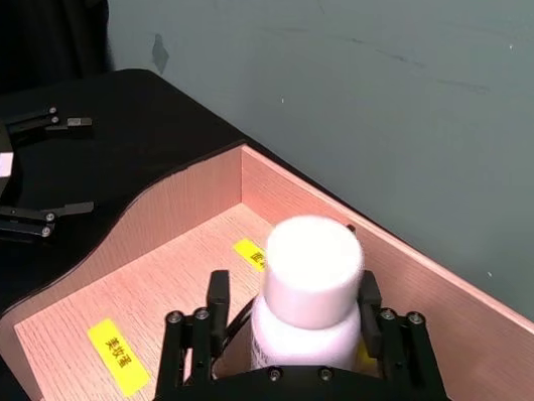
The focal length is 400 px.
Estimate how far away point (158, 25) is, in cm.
69.8
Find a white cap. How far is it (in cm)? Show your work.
Pixel: (314, 255)
Edges: (310, 329), (317, 217)
Size in pixels = √((317 - 310)² + (329 - 217)²) = 112 px
Real size ≈ 3.9 cm
Distance = focal length × real size / size in pixels = 400 × 3.9 / 112 = 13.9 cm
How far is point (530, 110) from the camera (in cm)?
28.6
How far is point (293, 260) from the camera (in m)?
0.13
